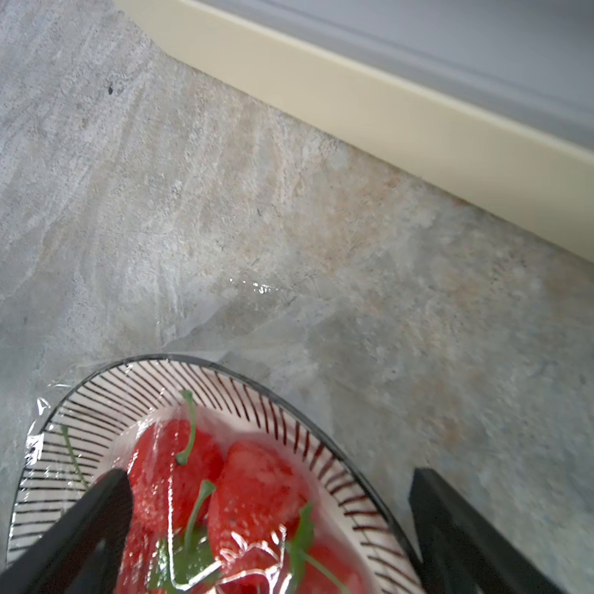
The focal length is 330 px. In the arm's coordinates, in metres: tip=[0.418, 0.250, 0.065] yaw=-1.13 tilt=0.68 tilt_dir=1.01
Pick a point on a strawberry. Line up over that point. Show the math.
Strawberry: pixel (259, 498)
Going straight down, the gripper lands at: (308, 455)
Offset right in the picture: about -0.015 m
Offset up in the picture: about -0.014 m
Picture right, in the arm's axes = (cos(yaw), sin(yaw)) = (cos(-1.13), sin(-1.13)) = (0.427, -0.904)
Picture up, in the arm's axes = (-sin(yaw), cos(yaw)) = (0.904, 0.427)
Move = offset right * picture right + offset up * picture up = -0.015 * (0.427, -0.904) + (-0.014) * (0.904, 0.427) = (-0.019, 0.008) m
Target = tip + move = (0.418, 0.250) + (-0.019, 0.008) = (0.399, 0.258) m
Length of the move = sqrt((-0.019)^2 + 0.008^2) = 0.021 m
Lined up before the move (within 0.02 m)? 0.021 >= 0.02, so no
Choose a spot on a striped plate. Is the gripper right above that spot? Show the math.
Striped plate: pixel (127, 394)
Going straight down, the gripper lands at: (308, 455)
Offset right in the picture: about -0.087 m
Offset up in the picture: about 0.012 m
Picture right, in the arm's axes = (cos(yaw), sin(yaw)) = (cos(-1.13), sin(-1.13)) = (0.427, -0.904)
Picture up, in the arm's axes = (-sin(yaw), cos(yaw)) = (0.904, 0.427)
Move = offset right * picture right + offset up * picture up = -0.087 * (0.427, -0.904) + 0.012 * (0.904, 0.427) = (-0.026, 0.084) m
Target = tip + move = (0.418, 0.250) + (-0.026, 0.084) = (0.392, 0.334) m
Length of the move = sqrt((-0.026)^2 + 0.084^2) = 0.088 m
Lined up (within 0.02 m)? 0.088 >= 0.02, so no
